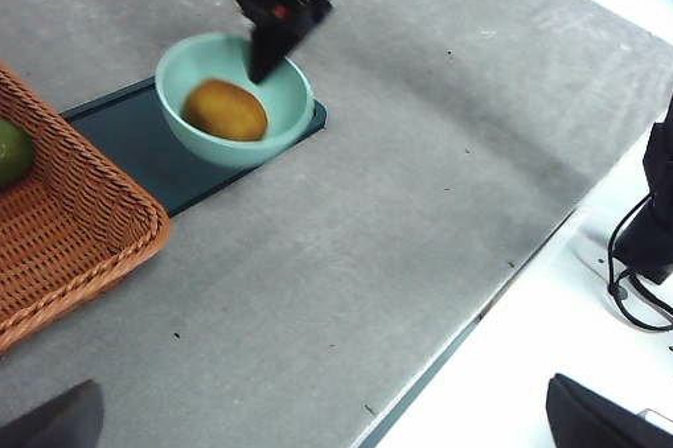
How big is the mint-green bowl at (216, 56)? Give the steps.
True span ≈ 14.0 cm
Edges: (158, 68), (299, 134)
Apparent span = √((299 - 158)² + (134 - 68)²) = 156 px
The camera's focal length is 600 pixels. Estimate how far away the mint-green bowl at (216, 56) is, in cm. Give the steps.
Distance from the camera = focal length · true span / apparent span = 600 · 14.0 / 156 = 53.8 cm
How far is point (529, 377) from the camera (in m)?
0.502
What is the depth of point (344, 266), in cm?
54.0
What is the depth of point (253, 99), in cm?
58.7
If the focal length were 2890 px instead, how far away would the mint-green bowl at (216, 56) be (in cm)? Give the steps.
Distance from the camera = focal length · true span / apparent span = 2890 · 14.0 / 156 = 259.4 cm
